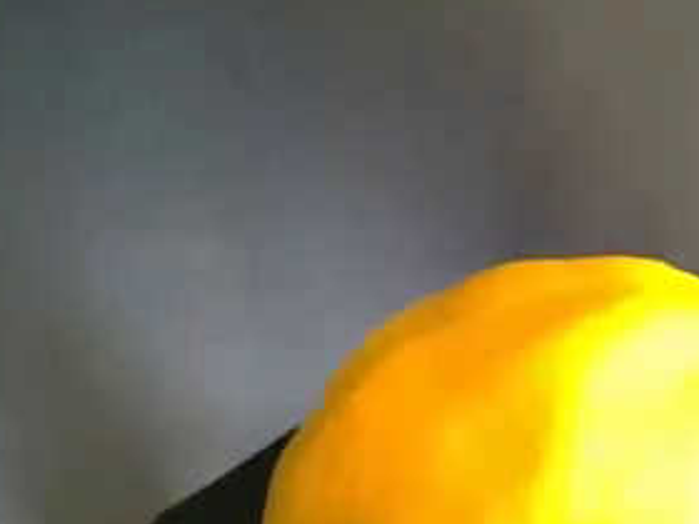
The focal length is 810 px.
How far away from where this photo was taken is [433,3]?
113mm

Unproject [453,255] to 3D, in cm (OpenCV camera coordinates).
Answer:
(1.8, -0.1, 14.2)

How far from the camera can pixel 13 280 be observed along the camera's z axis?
12.8cm

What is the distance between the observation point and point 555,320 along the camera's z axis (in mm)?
76

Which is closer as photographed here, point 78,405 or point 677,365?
point 677,365

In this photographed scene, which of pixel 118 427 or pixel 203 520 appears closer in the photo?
pixel 203 520

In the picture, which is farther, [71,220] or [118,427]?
[118,427]

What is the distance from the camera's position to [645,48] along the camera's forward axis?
0.123 metres

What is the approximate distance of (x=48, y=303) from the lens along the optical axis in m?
0.132

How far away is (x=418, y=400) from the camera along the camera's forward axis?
7.6 cm

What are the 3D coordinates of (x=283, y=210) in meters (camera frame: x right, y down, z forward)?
(-0.010, -0.008, 0.130)

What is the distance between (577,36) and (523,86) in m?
0.011

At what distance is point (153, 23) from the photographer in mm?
109

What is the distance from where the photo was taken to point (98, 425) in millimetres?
151

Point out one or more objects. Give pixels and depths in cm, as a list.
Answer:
- lemon [557,505]: 6.7 cm

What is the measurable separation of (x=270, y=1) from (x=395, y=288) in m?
0.055

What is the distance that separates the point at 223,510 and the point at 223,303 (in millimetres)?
64
